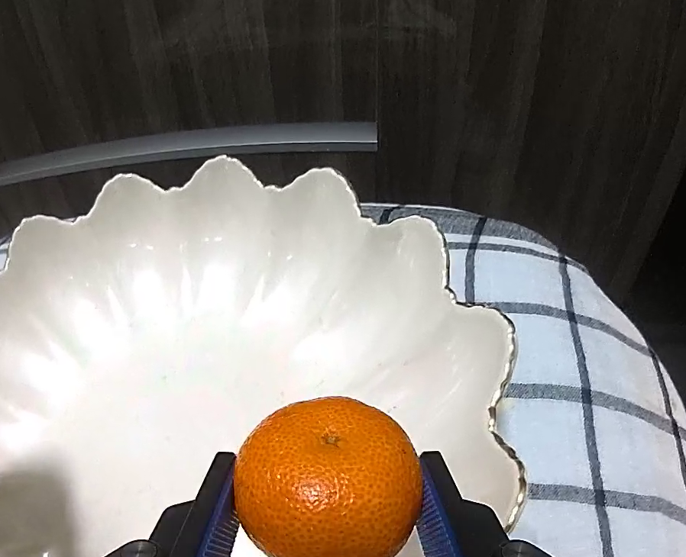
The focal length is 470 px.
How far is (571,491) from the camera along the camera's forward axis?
178 millimetres

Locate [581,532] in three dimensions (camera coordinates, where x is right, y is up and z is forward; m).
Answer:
(0.105, -0.106, 0.163)

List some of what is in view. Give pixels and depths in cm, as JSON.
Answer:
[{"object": "orange mandarin", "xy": [327, 487], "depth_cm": 8.7}]

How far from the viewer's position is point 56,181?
1.908ft

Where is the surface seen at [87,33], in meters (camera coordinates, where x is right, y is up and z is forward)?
(-0.290, 0.298, 0.438)

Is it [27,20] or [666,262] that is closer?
[27,20]

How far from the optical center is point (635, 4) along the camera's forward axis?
385 mm

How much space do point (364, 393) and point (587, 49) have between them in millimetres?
472

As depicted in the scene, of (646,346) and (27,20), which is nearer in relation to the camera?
(646,346)

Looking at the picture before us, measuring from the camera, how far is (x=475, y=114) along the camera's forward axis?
51.4 cm

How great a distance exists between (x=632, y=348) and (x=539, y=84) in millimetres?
360

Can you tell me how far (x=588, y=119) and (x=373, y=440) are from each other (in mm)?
549

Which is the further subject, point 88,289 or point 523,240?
point 523,240

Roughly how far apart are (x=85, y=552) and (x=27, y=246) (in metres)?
0.171

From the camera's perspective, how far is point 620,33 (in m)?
0.414

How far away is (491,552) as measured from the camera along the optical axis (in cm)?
7.2

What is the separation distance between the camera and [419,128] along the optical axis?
53.4cm

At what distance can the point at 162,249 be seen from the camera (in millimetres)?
257
